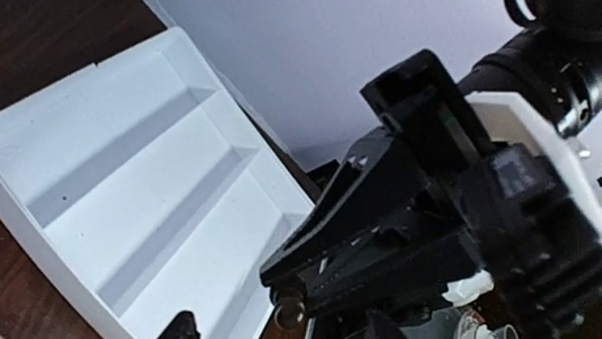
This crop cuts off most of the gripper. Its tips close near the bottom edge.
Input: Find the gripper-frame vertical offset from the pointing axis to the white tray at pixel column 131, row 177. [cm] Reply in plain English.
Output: For the arm to point straight at the white tray at pixel column 131, row 177, its up/down shift in gripper coordinates is 12.5cm down.
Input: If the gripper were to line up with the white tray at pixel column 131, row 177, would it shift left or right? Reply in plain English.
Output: From the hand's current position, the white tray is to the left.
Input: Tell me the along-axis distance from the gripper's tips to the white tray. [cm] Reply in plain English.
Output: The approach depth from the fingertips to the white tray is about 24.8cm.
